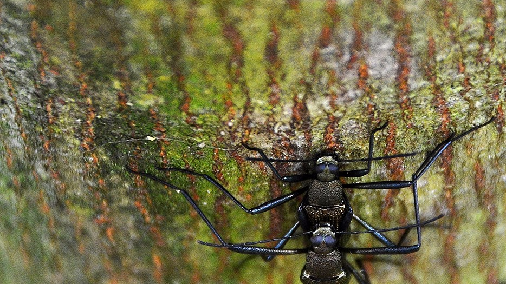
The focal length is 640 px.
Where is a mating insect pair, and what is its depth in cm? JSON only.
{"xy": [324, 216], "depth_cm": 6.7}
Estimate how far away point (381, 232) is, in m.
0.06
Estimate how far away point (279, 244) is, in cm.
6.3
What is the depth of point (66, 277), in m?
0.06
